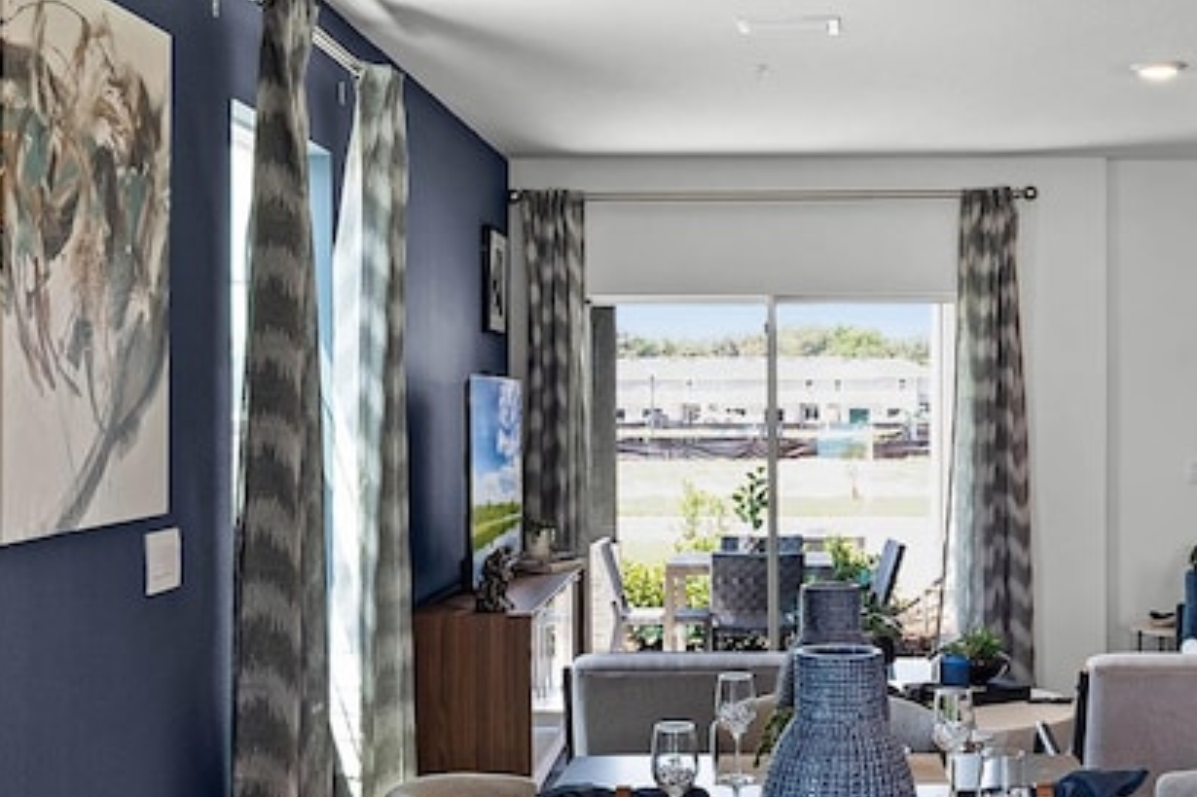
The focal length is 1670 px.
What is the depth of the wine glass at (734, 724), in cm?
306.1
